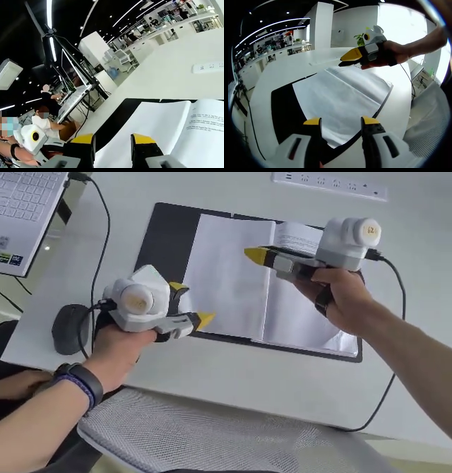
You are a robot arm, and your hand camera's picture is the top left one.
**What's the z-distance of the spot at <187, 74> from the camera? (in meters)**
Looks like 0.260 meters.

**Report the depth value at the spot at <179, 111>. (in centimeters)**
It's about 17.2 centimeters away.

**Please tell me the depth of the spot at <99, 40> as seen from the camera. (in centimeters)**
Around 448.1 centimeters.

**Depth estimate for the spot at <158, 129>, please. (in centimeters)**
17.8 centimeters or so.

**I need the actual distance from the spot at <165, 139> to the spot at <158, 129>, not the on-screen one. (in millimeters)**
Somewhere around 37 millimeters.

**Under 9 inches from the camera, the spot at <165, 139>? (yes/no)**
Yes.

